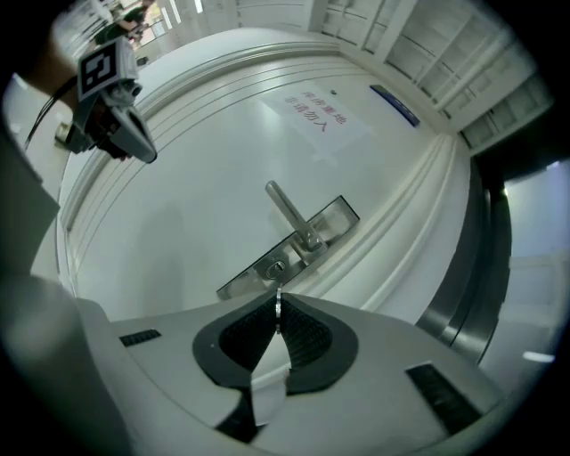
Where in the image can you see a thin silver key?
(278, 302)

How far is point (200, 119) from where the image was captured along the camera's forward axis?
1.032 feet

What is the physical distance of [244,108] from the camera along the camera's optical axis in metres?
0.323

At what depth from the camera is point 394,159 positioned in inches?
12.12

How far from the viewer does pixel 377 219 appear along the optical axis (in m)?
0.250

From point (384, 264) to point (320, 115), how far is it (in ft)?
1.388

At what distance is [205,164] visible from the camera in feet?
0.951

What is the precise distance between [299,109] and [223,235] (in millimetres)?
412

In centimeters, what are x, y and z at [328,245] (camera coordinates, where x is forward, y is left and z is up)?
(25.6, -9.3, -3.9)

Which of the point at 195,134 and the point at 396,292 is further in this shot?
the point at 195,134

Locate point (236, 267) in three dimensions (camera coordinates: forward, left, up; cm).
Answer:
(25.6, 8.9, -8.4)

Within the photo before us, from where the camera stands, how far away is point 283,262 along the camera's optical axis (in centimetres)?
25.2

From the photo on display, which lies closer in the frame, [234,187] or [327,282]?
[327,282]

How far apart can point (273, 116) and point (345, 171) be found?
25.0 cm

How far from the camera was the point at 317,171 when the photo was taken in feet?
0.962

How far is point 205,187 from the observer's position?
281 mm

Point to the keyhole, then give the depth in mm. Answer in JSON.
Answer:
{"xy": [277, 266], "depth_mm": 250}

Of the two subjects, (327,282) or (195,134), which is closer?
(327,282)

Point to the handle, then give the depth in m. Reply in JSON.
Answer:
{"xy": [291, 215], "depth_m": 0.208}

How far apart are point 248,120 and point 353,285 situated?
466 mm
